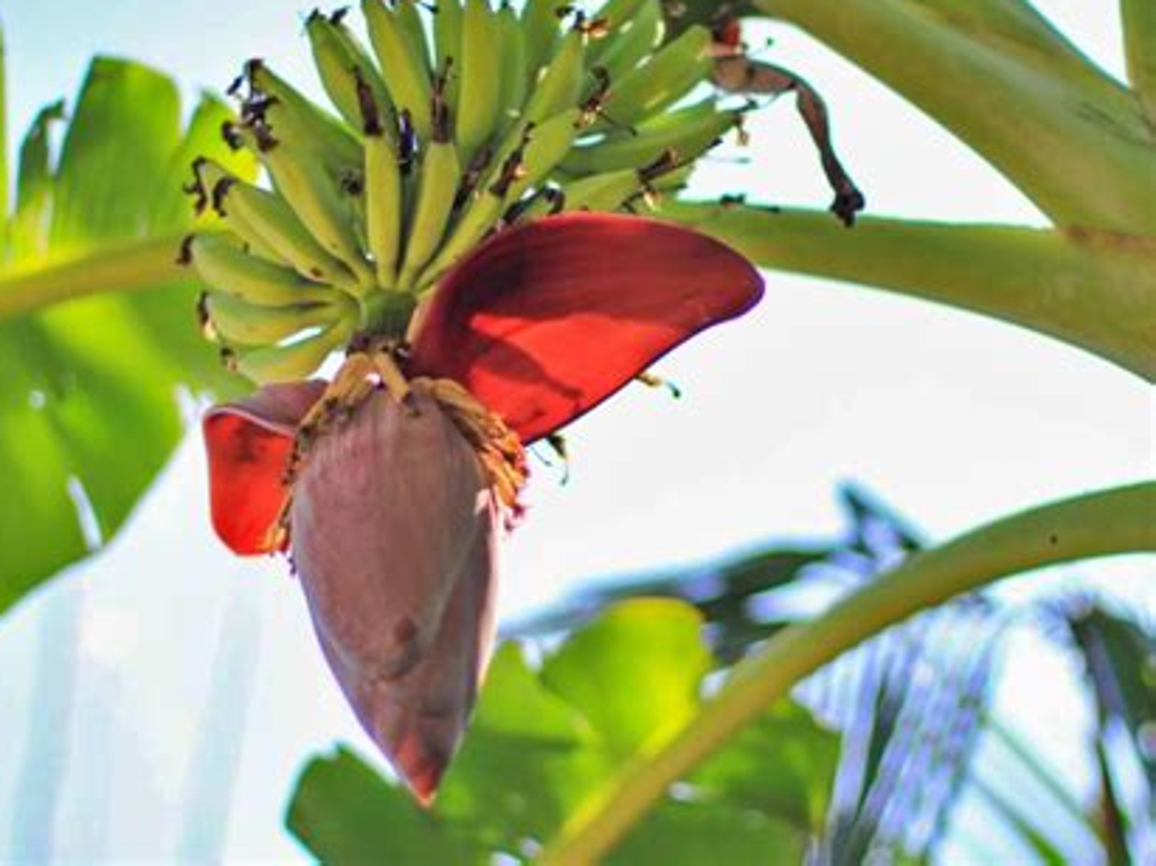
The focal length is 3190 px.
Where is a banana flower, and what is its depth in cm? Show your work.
Pixel: (451, 451)
Endpoints: (316, 631), (631, 220)
Size in the image = sqrt((631 - 316)^2 + (631 - 220)^2) = 518 px
Physical size: about 23.5 cm
Depth = focal length * physical size / size in the image = 3190 * 23.5 / 518 = 144.7 cm
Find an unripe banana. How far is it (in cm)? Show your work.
Pixel: (381, 192)
Endpoints: (358, 74), (392, 285)
Size in the image = sqrt((392 - 358)^2 + (285 - 74)^2) = 214 px
Physical size: about 10.2 cm
Depth = focal length * physical size / size in the image = 3190 * 10.2 / 214 = 152.0 cm
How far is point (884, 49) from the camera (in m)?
1.63
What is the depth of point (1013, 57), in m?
1.65
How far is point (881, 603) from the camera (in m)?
1.71
